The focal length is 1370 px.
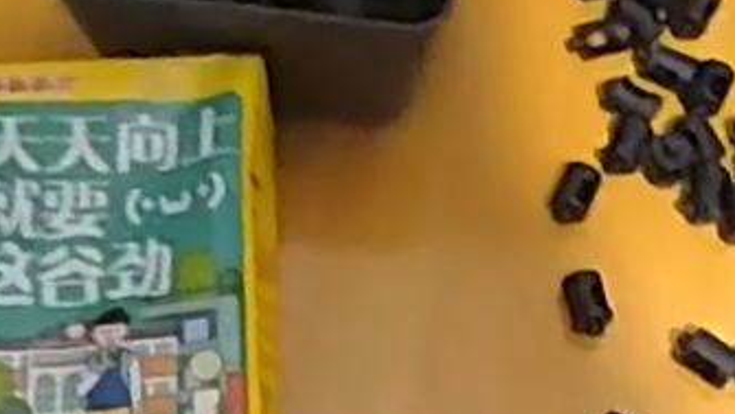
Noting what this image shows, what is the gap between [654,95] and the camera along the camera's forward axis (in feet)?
1.119

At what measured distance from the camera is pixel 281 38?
320 millimetres

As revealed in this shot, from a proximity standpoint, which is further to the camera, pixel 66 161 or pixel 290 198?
pixel 290 198

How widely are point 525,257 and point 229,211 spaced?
0.263 feet

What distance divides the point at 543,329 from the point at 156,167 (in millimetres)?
96

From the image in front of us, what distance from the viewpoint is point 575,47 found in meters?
0.350

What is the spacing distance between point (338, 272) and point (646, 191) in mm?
78

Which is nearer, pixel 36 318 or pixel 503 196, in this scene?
pixel 36 318

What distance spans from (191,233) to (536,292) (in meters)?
0.087

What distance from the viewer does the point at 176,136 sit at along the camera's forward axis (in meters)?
0.295

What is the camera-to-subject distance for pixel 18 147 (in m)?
0.293

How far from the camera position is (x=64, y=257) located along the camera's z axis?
0.926 ft

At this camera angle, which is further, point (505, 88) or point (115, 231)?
point (505, 88)

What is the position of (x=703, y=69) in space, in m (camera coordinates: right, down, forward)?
(0.084, -0.035, 0.342)

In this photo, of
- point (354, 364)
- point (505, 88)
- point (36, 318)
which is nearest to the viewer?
point (36, 318)

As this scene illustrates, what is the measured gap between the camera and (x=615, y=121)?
1.117 ft

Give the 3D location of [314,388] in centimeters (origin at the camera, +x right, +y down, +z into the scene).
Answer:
(-1.2, 4.1, 30.9)

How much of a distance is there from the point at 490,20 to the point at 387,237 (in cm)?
6.8

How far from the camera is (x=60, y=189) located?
290 mm

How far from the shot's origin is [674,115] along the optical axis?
33.9cm

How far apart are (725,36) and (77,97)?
0.165 m

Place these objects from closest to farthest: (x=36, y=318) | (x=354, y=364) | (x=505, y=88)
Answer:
(x=36, y=318)
(x=354, y=364)
(x=505, y=88)

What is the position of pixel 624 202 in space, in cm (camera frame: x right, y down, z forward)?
(6.2, -0.1, 33.2)
